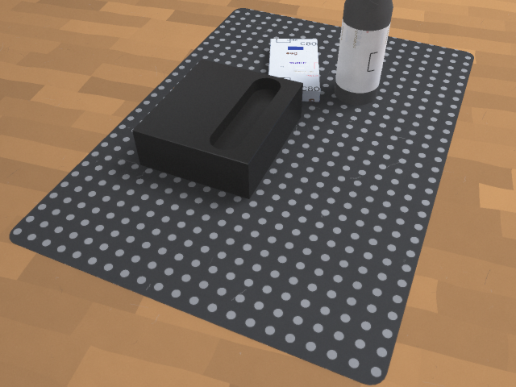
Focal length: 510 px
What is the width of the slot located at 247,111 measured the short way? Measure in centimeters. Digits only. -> 2.8
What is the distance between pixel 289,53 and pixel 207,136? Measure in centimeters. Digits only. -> 19.5
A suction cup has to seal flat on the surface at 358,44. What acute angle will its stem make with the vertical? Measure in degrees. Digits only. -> 90
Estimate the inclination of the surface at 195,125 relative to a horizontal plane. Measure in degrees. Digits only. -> 0
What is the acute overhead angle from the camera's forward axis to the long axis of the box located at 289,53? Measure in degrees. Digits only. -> 3
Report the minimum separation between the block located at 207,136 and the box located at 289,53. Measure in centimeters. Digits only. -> 1.2
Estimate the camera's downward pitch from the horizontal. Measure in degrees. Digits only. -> 46
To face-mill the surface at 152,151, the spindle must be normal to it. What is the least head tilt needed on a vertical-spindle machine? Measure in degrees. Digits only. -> 90
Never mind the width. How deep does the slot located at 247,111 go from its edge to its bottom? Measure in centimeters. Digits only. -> 1.2
